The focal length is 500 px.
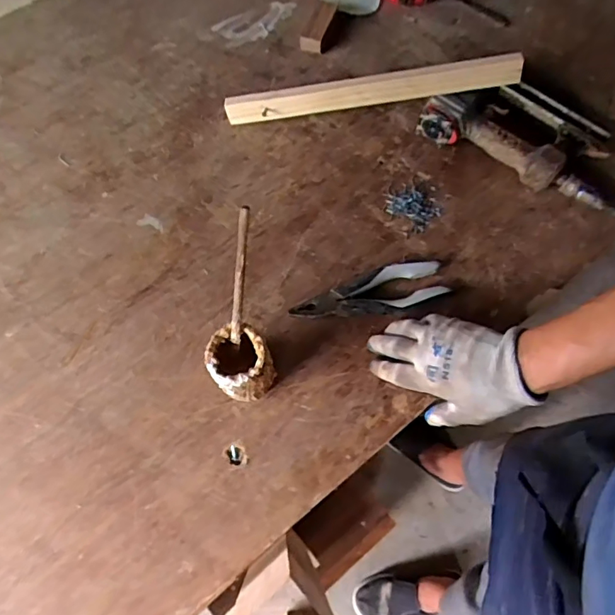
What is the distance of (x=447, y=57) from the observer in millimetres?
713

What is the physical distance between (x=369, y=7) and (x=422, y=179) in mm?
317

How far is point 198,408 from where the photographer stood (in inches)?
22.60

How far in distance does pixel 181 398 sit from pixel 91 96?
1.417ft

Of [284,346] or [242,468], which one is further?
[284,346]

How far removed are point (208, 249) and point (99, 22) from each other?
0.406 metres

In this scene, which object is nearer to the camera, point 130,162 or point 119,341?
point 119,341

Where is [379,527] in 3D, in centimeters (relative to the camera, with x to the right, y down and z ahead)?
(14.4, 43.8, 100.0)

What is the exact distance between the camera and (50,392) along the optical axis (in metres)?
0.572

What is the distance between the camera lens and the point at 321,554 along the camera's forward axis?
94.8 centimetres

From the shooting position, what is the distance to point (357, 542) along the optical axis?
3.228 ft

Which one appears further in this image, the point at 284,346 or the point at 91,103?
the point at 91,103

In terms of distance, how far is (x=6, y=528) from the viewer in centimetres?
52.4

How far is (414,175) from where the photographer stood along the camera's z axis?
2.188ft

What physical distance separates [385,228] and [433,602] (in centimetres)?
84.4

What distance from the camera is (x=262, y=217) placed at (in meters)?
0.649

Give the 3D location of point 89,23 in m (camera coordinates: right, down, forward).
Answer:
(-0.321, -0.418, 0.738)

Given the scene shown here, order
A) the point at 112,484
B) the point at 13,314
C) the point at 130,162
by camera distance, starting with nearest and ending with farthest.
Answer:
the point at 112,484 < the point at 13,314 < the point at 130,162

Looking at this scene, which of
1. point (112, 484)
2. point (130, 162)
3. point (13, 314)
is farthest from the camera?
point (130, 162)

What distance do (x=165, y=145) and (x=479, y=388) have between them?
504mm

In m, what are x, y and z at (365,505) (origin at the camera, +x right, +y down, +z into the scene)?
(0.119, 0.408, 1.031)

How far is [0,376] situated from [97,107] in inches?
14.69

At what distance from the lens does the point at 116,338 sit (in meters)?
0.594
